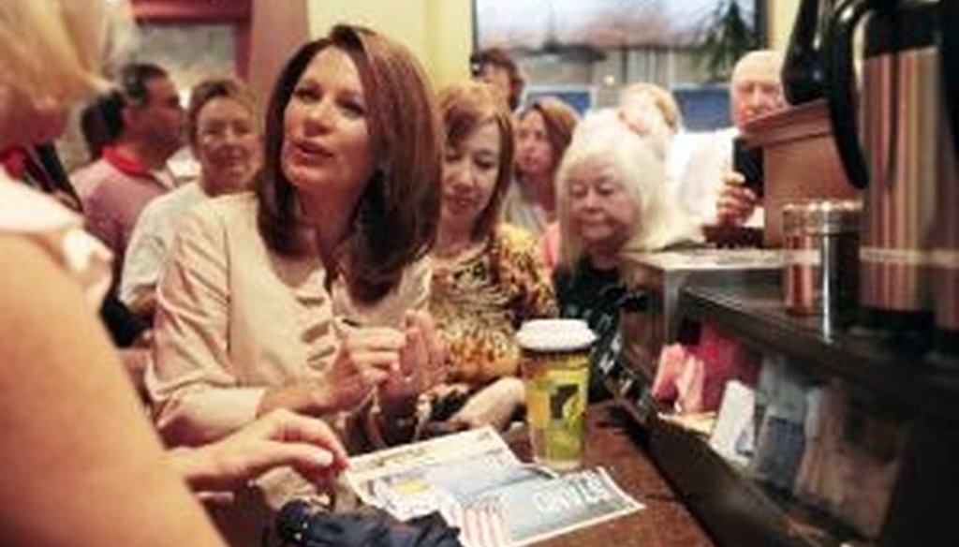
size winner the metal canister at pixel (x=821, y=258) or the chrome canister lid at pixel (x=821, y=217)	The metal canister.
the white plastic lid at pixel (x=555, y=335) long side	0.09 meters.
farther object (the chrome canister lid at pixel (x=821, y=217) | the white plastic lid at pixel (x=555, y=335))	The white plastic lid.
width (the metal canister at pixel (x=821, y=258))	0.07 meters.
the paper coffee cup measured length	0.17 meters.
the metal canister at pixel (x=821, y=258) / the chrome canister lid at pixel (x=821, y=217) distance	0.04 meters.
